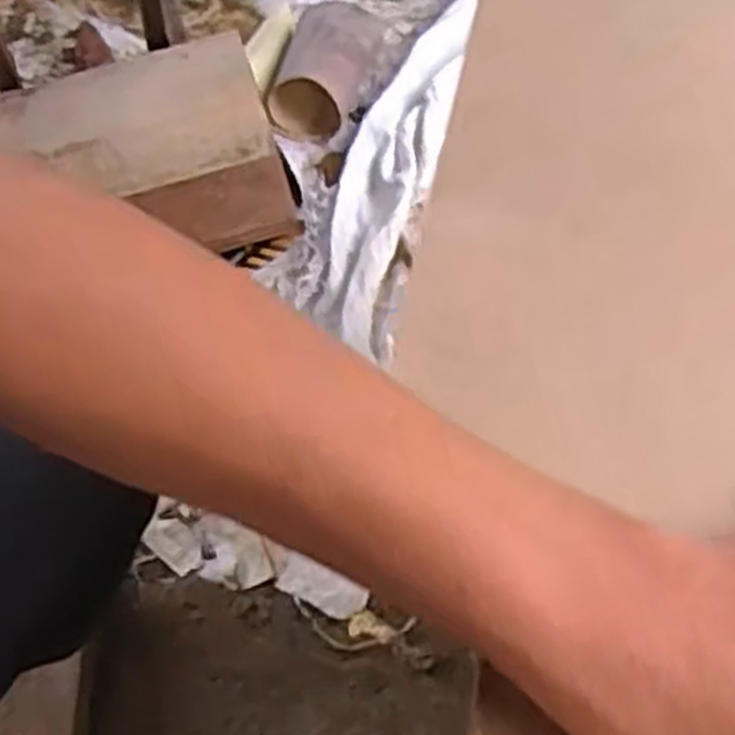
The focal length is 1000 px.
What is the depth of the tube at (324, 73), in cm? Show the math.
Endpoints: (353, 5), (295, 141)
Actual size ~ 17.7 cm
Apparent size = sqrt((353 - 295)**2 + (141 - 5)**2) = 148 px
Distance from the camera = focal length * actual size / apparent size = 1000 * 17.7 / 148 = 119.6 cm
